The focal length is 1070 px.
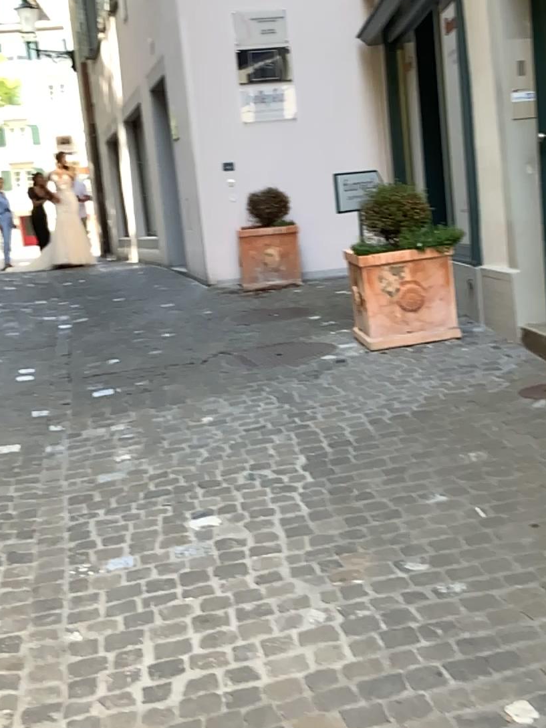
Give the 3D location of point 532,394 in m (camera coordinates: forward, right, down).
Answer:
(4.76, 1.17, 0.14)

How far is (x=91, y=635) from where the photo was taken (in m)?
3.02

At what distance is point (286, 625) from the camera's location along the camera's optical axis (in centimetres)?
294

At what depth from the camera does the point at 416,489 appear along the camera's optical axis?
3.86 metres

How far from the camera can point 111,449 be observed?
484 centimetres

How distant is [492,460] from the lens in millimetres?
4062

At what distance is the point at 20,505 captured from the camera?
13.7 feet

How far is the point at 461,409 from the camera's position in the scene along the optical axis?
4706 mm

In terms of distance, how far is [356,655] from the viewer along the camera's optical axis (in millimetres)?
2723

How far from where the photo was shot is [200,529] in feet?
12.3
